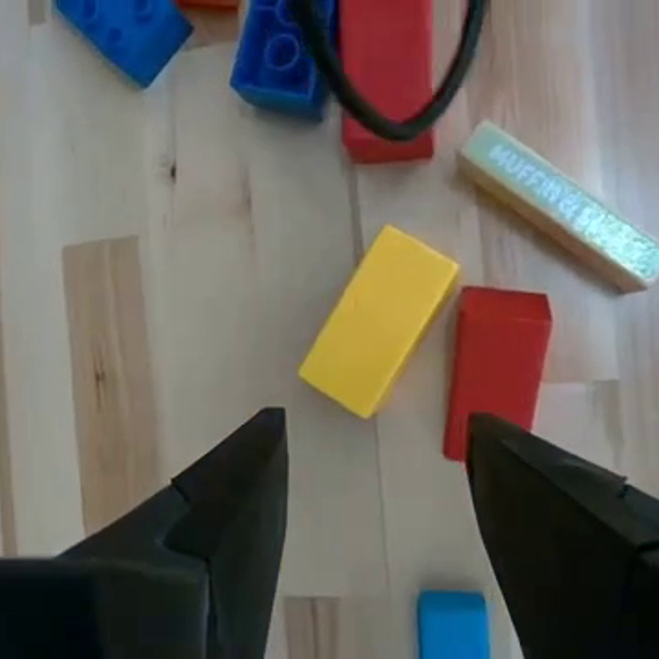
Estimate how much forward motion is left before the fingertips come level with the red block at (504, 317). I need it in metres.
0.091 metres
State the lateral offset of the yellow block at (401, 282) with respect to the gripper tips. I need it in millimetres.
Right 15 millimetres
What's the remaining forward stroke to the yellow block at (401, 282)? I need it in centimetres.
9.3 centimetres
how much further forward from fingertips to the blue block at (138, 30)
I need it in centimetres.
15.8 centimetres
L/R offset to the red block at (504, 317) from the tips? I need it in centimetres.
Right 4.9 centimetres
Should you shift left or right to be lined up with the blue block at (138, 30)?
Left
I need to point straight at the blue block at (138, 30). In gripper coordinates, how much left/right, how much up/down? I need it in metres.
Left 0.082 metres / up 0.085 metres
